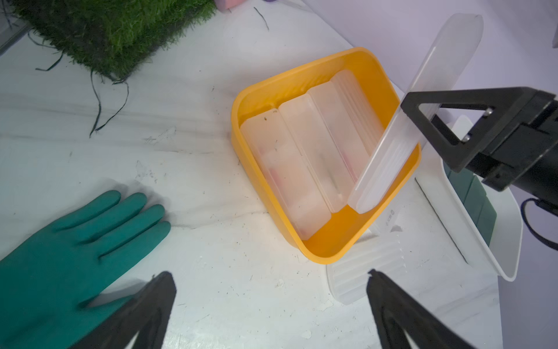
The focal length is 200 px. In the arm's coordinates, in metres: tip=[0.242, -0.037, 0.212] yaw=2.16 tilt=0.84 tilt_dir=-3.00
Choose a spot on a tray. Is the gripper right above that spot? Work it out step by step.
Tray: at (302, 75)
Where the gripper would land: (211, 248)
Offset right in the image ≈ 0.115 m
Offset up in the image ≈ 0.250 m
Image right, in the arm's axes = (cos(yaw), sin(yaw)) = (cos(2.16), sin(2.16)) = (-0.556, 0.831)
Image up, in the arm's axes = (-sin(yaw), cos(yaw)) = (-0.831, -0.556)
Move = offset right · image right + offset up · image up = 0.115 · (-0.556, 0.831) + 0.250 · (-0.831, -0.556) = (-0.272, -0.043) m
New position = tip + move = (0.242, -0.037) + (-0.272, -0.043) = (-0.030, -0.080) m
Distance to move = √((-0.272)² + (-0.043)²) = 0.275 m
Lined up (within 0.02 m)? 0.275 ≥ 0.02, so no
